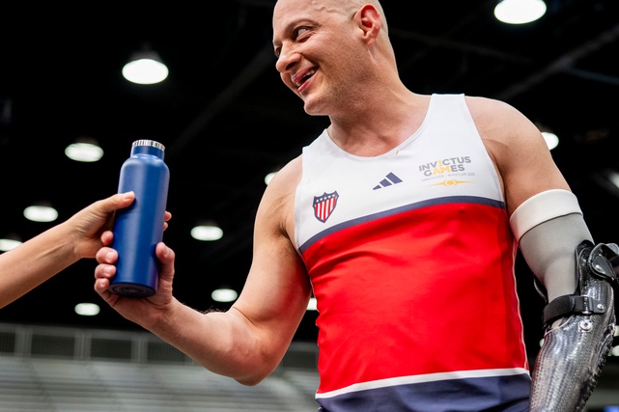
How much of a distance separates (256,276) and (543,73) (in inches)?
299

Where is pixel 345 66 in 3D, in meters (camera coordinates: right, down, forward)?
(0.08, -0.32, 1.87)

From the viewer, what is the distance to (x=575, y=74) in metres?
9.20

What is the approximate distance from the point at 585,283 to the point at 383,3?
678cm

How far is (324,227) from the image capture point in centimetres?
177

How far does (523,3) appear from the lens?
6.73m

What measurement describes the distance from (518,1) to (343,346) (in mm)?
5644

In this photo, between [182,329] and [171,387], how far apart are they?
2351cm

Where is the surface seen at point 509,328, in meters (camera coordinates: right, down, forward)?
(0.39, 0.24, 1.64)

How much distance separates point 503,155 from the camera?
1.70m

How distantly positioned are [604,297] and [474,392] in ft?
0.95

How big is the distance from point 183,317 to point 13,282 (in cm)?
35

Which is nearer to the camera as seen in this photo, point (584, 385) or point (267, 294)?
point (584, 385)

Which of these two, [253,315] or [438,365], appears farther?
[253,315]

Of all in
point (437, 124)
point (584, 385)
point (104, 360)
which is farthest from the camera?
point (104, 360)

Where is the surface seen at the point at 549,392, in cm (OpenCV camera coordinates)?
(41, 32, 141)

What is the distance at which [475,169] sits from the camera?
1.67 metres

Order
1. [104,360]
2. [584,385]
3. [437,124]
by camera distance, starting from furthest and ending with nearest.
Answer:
[104,360] > [437,124] > [584,385]

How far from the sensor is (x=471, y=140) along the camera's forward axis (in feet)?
5.61

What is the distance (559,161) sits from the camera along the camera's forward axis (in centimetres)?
1137

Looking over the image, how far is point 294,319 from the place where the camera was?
2015mm

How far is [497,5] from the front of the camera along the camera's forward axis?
269 inches

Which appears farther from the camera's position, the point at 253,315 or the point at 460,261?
the point at 253,315
